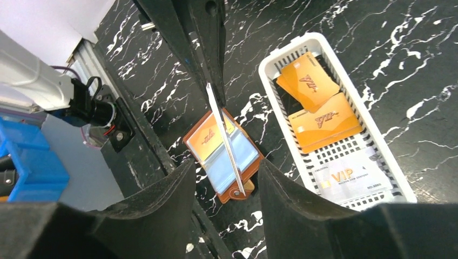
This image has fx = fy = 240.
1. Left of the end effector or right of it, where's the whitish VIP card seen at column 350, row 178?
Right for the whitish VIP card seen at column 350, row 178.
2. Moving forward 100 millimetres along where it's aimed, does the hand stay short of the whitish VIP card seen at column 350, row 178?
nope
3. Lateral offset, tool tip to the brown card holder seen at column 233, row 194 (millimetres)?
Best guess: 9 millimetres right.
4. Would the gripper still be short of the brown card holder seen at column 233, row 194 after advancing 50 millimetres in the direction it points?
yep
